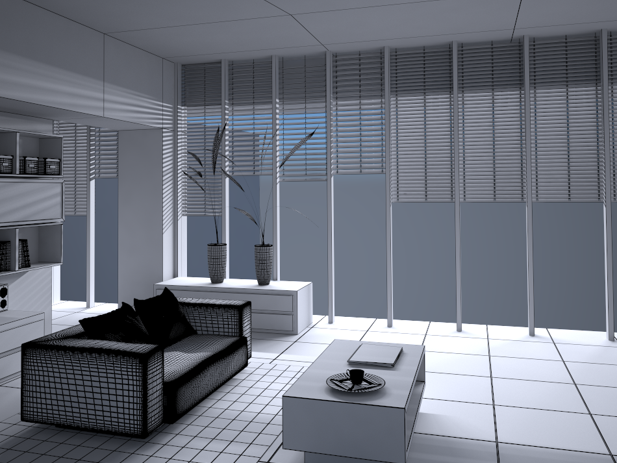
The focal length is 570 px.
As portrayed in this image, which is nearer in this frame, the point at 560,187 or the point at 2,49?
the point at 2,49

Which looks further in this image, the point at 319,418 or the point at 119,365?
the point at 119,365

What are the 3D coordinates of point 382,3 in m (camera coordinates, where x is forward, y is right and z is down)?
(4.67, 0.63, -1.92)

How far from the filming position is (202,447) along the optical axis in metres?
3.45

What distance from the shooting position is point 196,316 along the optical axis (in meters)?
4.84

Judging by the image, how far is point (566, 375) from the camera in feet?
15.4

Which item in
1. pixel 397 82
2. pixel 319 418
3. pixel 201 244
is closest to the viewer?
pixel 319 418

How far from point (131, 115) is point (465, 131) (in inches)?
141

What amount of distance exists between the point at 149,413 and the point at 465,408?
2071mm

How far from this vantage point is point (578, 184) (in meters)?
5.80

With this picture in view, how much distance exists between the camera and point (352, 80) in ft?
21.5

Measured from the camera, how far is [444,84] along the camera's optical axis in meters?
6.10

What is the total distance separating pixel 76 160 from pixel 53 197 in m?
2.29

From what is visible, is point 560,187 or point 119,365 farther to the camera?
point 560,187

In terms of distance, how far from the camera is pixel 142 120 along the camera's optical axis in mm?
6219

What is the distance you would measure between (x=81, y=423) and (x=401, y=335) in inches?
132

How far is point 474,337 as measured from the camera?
5850 mm

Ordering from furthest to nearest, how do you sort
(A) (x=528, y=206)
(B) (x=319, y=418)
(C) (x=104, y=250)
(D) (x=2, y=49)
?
(C) (x=104, y=250) > (A) (x=528, y=206) > (D) (x=2, y=49) > (B) (x=319, y=418)

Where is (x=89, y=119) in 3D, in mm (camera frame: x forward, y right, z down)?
(5760, -2240, -1142)

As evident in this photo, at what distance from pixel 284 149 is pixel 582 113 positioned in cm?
320

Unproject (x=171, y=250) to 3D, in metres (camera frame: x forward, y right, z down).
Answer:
(6.92, -1.65, 0.23)

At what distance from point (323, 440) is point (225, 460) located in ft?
1.91

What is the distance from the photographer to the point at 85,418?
352 centimetres
